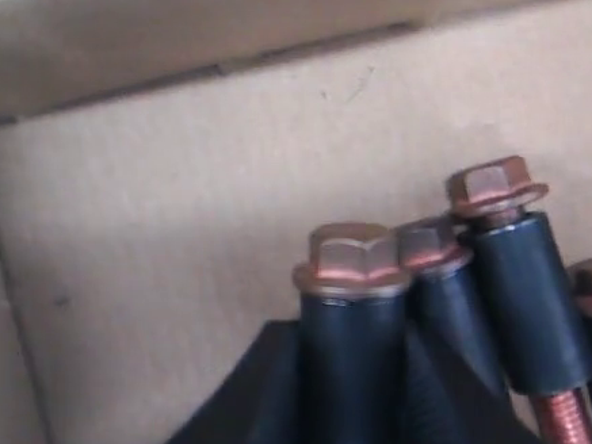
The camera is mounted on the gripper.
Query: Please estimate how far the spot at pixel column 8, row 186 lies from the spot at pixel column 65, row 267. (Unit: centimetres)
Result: ~1.9 cm
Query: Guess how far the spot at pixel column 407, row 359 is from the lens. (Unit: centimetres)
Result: ~10.5 cm
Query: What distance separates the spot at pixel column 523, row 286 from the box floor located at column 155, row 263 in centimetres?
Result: ~7.2 cm
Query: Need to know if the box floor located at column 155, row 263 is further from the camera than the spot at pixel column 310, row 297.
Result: Yep
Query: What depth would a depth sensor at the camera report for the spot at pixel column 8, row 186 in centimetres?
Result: ~13.6 cm
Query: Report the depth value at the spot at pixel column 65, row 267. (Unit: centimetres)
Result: ~13.5 cm
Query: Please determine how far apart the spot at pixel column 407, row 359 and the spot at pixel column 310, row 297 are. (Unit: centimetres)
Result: ~1.8 cm
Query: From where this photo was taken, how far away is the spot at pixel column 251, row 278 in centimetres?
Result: ~13.9 cm
